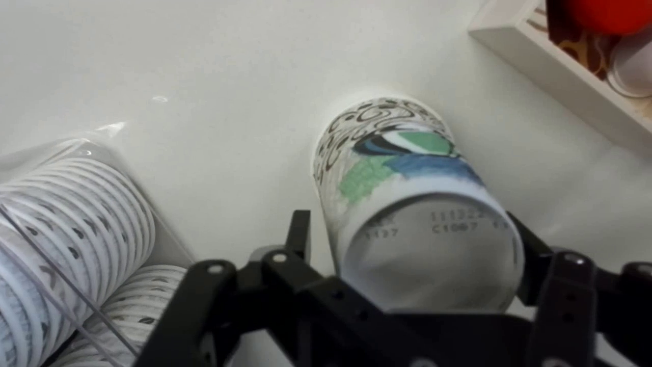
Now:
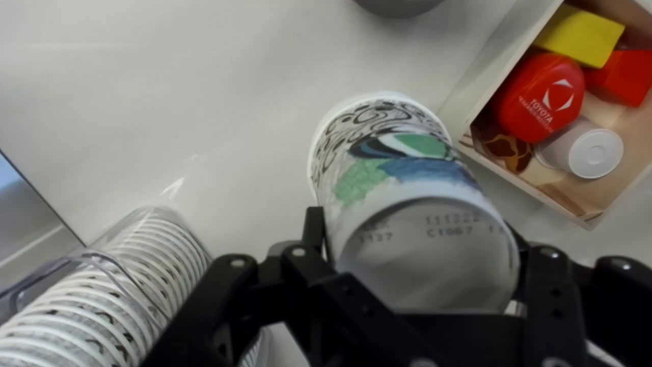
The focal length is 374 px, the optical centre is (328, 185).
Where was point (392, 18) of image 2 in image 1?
out of view
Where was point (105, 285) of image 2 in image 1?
out of view
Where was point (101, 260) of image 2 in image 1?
out of view
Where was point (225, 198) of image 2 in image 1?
[181, 131]
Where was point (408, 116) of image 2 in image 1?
moved
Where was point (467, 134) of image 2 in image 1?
[540, 10]
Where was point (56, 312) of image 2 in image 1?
out of view
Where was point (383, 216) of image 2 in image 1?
moved
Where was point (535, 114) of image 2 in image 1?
out of view
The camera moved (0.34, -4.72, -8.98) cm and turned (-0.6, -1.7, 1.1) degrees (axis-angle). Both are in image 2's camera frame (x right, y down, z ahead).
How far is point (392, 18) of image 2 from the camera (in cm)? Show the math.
In image 1: out of view, so can't triangulate
Estimated depth ≈ 28.1 cm
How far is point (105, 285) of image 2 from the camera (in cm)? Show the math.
In image 1: out of view, so can't triangulate
Estimated depth ≈ 24.6 cm
